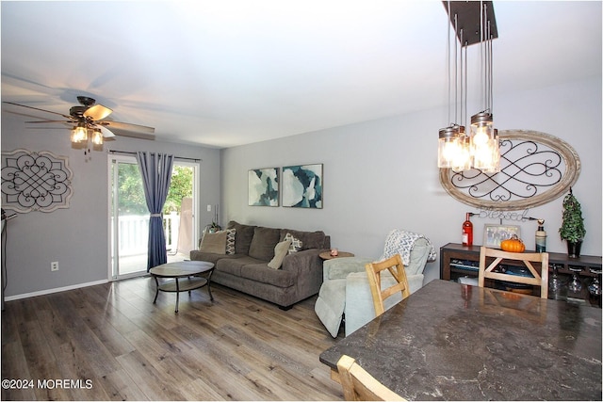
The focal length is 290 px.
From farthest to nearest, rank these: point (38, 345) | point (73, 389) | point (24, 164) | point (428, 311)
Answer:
point (24, 164) > point (38, 345) > point (73, 389) > point (428, 311)

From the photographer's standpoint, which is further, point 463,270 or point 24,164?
point 24,164

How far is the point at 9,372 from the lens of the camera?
2.24 meters

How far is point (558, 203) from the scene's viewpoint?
8.77 ft

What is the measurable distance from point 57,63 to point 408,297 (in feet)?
10.2

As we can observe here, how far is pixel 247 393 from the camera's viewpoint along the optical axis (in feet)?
6.63

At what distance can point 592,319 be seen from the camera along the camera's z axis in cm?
140

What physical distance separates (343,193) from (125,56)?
2956 millimetres

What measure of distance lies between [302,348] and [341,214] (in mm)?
2052

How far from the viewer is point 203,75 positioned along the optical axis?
8.13 ft

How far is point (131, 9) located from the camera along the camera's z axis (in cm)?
161

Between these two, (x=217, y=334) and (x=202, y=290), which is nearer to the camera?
(x=217, y=334)

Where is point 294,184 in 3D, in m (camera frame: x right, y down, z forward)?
(-0.12, -0.28, 4.77)

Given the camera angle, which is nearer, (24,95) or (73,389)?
(73,389)

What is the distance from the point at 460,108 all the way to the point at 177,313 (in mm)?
3978

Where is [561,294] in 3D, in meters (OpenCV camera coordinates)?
(2.14, 0.77, 2.36)

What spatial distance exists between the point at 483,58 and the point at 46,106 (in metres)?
4.47

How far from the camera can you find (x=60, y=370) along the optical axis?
2.27 metres

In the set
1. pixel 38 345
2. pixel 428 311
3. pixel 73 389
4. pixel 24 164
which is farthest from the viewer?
pixel 24 164

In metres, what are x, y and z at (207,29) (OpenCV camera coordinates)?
(-0.59, -1.08, 1.80)

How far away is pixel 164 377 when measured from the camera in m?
2.19

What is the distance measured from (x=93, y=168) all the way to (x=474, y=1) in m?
5.09

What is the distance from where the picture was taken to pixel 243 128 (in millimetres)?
4332
